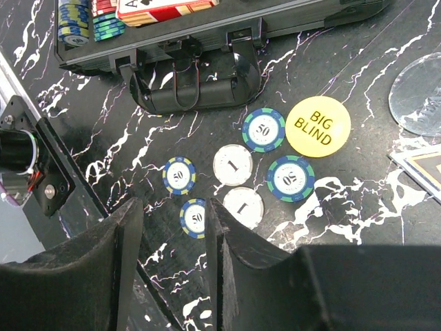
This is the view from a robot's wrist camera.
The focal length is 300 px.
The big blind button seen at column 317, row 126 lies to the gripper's right.
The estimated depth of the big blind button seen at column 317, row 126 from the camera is 24.5 centimetres.
